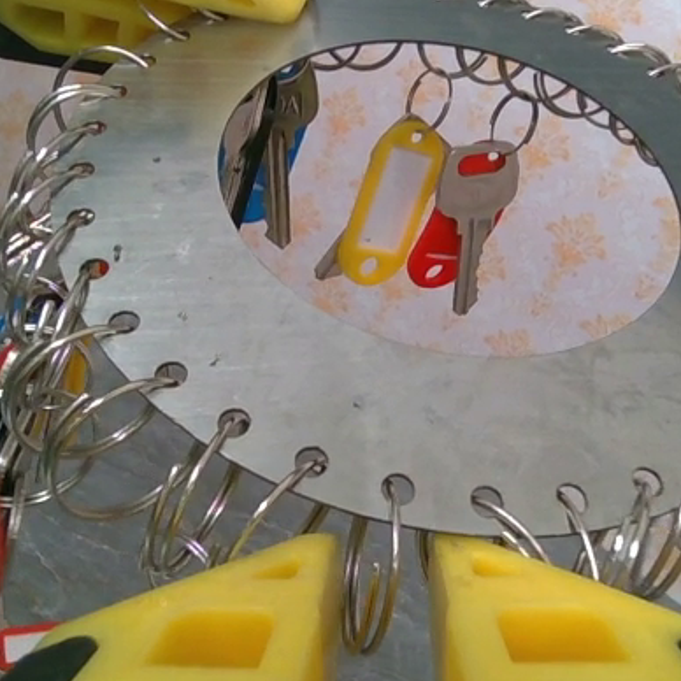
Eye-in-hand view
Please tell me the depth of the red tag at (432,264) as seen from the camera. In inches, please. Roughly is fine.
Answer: It's roughly 8 in from the lens.
